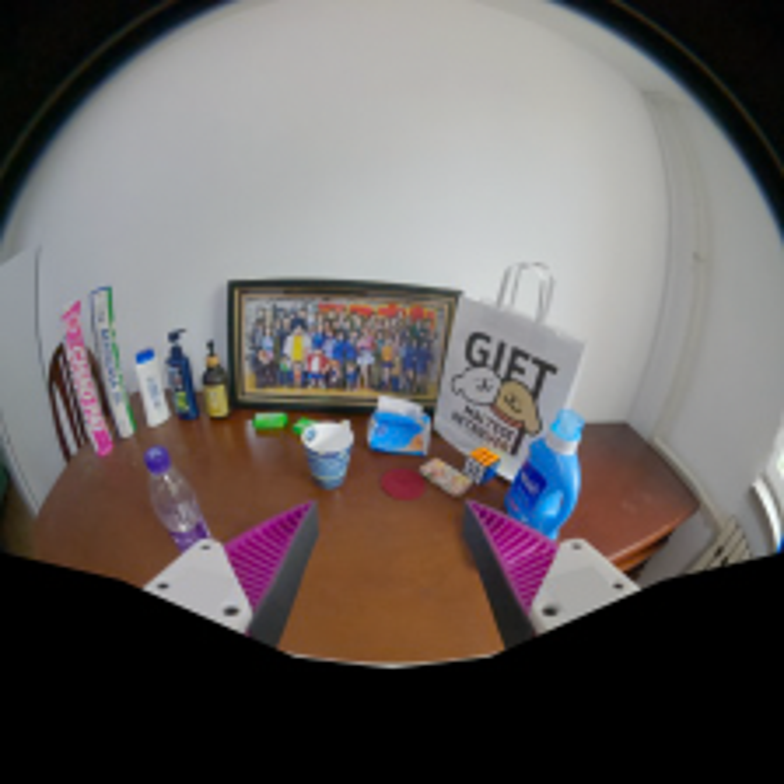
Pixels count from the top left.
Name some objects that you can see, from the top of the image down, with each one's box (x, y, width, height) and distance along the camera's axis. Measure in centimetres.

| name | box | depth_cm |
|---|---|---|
| white gift bag | [434, 262, 150, 218] | 59.1 |
| framed group photo | [228, 280, 234, 130] | 74.8 |
| dark blue pump bottle | [168, 329, 32, 91] | 61.6 |
| brown glass bottle | [203, 340, 28, 80] | 65.9 |
| white lotion bottle | [136, 350, 36, 77] | 57.4 |
| blue detergent bottle | [504, 410, 80, 129] | 45.2 |
| blue tissue pack | [368, 410, 62, 45] | 68.1 |
| blue and white paper cup | [301, 424, 53, 66] | 57.8 |
| clear plastic water bottle | [144, 448, 66, 102] | 26.5 |
| rubik's cube | [462, 448, 38, 35] | 59.8 |
| red round coaster | [382, 469, 45, 31] | 59.8 |

